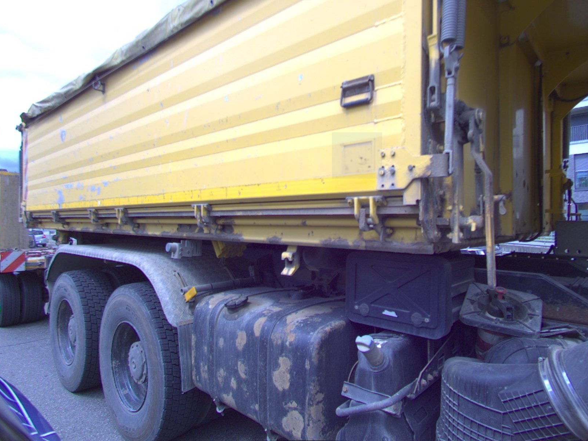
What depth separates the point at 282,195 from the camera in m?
1.49

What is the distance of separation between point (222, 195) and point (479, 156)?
4.04ft

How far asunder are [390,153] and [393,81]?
24 cm

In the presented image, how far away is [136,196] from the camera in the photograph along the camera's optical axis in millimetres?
2292

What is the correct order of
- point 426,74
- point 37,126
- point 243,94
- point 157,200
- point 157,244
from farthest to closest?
point 37,126 → point 157,244 → point 157,200 → point 243,94 → point 426,74

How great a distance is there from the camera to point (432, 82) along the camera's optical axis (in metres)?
1.08

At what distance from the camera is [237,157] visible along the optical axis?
6.24 ft

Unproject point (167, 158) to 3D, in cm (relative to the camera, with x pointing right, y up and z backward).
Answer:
(-66, 31, -192)

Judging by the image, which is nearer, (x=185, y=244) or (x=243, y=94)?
(x=243, y=94)

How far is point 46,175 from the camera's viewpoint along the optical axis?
11.8ft

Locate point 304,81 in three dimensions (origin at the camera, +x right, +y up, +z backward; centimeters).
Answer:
(4, 51, -139)

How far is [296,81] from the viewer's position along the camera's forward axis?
139 cm

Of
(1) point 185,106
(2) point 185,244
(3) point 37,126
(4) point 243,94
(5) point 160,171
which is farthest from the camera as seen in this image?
(3) point 37,126

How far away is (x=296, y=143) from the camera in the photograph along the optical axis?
1788 millimetres

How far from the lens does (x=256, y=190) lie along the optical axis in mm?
1888

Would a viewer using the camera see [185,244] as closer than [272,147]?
No

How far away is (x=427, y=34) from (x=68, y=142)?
316 centimetres

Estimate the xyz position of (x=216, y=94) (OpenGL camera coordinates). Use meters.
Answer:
(-0.33, 0.52, -1.57)

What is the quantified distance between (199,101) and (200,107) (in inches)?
1.6

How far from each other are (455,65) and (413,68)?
18cm

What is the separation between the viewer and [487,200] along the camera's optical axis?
99 centimetres

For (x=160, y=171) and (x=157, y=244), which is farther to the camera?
(x=157, y=244)

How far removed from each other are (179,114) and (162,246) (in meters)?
1.37
